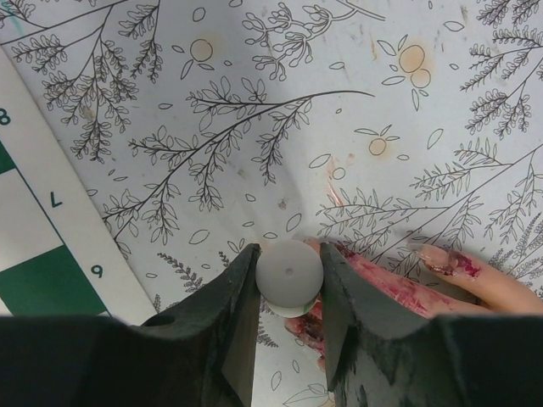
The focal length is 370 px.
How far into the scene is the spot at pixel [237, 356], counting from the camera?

8.2 centimeters

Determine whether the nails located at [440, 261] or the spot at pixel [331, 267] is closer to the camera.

The spot at pixel [331, 267]

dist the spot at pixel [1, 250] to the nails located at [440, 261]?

20.0 centimeters

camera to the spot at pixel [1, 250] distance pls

16.5 centimeters

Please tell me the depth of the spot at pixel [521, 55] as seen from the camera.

16.9 centimeters

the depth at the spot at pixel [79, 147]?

15.9 centimeters

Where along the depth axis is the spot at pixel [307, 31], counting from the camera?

15.7 centimeters

